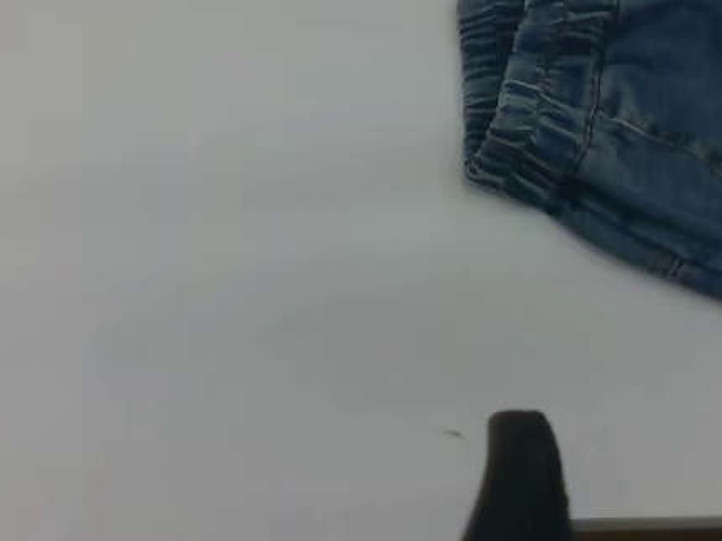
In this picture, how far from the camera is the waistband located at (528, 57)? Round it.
44 cm
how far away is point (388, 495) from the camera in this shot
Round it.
39 cm
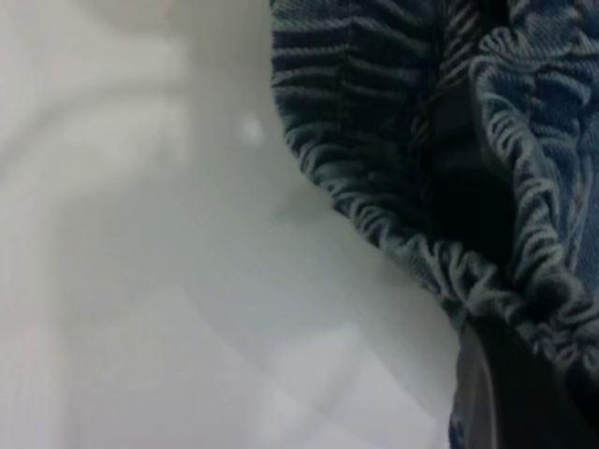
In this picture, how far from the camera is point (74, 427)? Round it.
26 cm
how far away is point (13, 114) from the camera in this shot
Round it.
24 cm
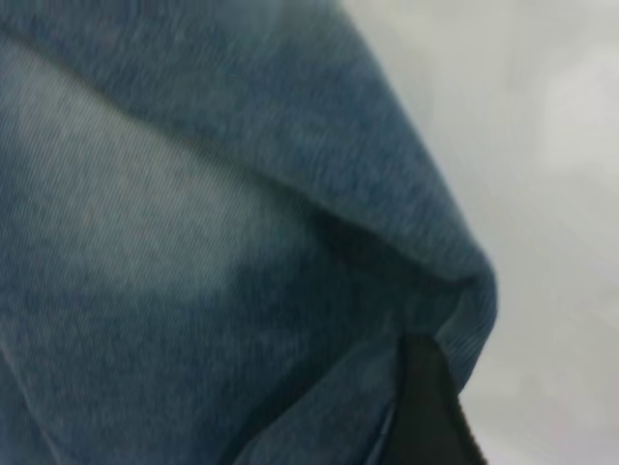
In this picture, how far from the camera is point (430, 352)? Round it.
11 cm
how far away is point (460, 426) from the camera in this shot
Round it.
9 cm
